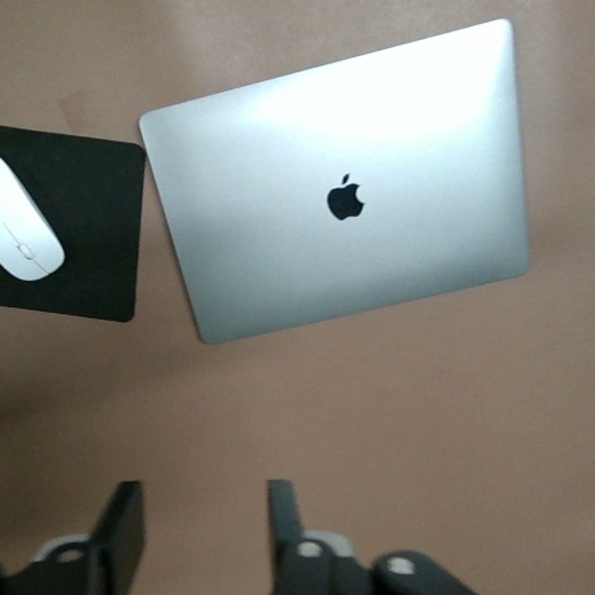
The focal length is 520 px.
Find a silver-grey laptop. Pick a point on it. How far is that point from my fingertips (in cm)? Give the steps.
Where the fingertips would meet: at (205, 509), depth ≈ 16.4 cm
Silver-grey laptop: at (350, 186), depth ≈ 43.9 cm
Ahead = object depth - fingertip depth = 43.9 - 16.4 = 27.5 cm
Right of the fingertips ≈ 10.6 cm
Down from the fingertips ≈ -17.0 cm
Straight-line distance = √(ahead² + right² + down²) = √(27.5² + 10.6² + (-17.0)²) = 34.0 cm
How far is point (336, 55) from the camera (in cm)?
41.3
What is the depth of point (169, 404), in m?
0.517
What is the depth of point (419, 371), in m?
0.502
